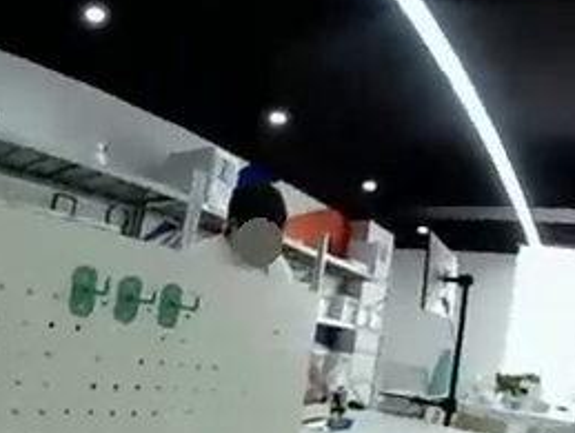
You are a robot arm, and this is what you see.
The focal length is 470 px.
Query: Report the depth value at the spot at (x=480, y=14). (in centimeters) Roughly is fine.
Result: 253cm
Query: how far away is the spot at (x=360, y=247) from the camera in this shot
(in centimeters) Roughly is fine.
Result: 530cm
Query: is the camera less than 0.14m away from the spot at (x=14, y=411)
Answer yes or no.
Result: No
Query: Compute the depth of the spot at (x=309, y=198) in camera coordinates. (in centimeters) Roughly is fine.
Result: 543cm
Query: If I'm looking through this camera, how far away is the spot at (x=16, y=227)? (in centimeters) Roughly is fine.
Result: 34cm
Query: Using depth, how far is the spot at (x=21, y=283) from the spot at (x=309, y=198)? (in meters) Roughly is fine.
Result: 5.13m
